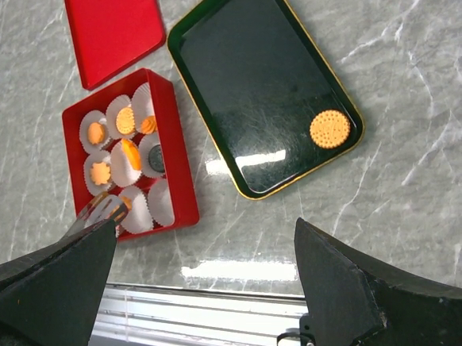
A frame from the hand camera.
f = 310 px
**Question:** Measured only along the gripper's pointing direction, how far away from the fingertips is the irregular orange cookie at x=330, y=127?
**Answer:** 23.1cm or so.

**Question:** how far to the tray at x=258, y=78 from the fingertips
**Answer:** About 35.5cm.

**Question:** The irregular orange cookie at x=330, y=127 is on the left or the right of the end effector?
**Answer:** Right!

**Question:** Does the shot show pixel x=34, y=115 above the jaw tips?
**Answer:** Yes.

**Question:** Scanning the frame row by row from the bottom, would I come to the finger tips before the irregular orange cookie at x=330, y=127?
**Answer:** Yes.

